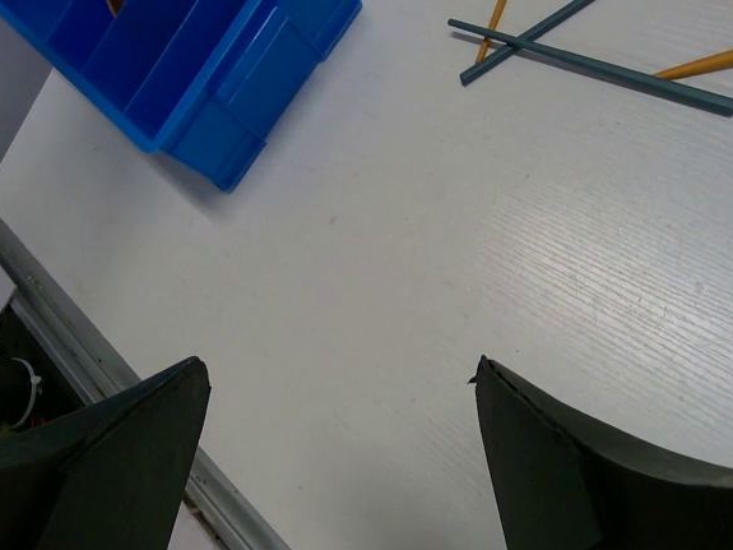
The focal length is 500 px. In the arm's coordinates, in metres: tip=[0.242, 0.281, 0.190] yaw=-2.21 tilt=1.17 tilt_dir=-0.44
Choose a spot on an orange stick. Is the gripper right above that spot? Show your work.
Orange stick: pixel (719, 58)
Where the gripper would land: (476, 404)
Error right in the picture ~ 0.149 m
Error up in the picture ~ 0.187 m
Picture right, in the arm's axes = (cos(yaw), sin(yaw)) = (cos(-2.21), sin(-2.21)) = (-0.597, -0.803)
Picture up, in the arm's axes = (-sin(yaw), cos(yaw)) = (0.803, -0.597)
Move = error right * picture right + error up * picture up = 0.149 * (-0.597, -0.803) + 0.187 * (0.803, -0.597) = (0.061, -0.231) m
New position = tip + move = (0.242, 0.281) + (0.061, -0.231) = (0.303, 0.050) m
Distance to move = sqrt(0.061**2 + (-0.231)**2) = 0.239 m
Lined up (within 0.02 m)? 0.239 >= 0.02, so no
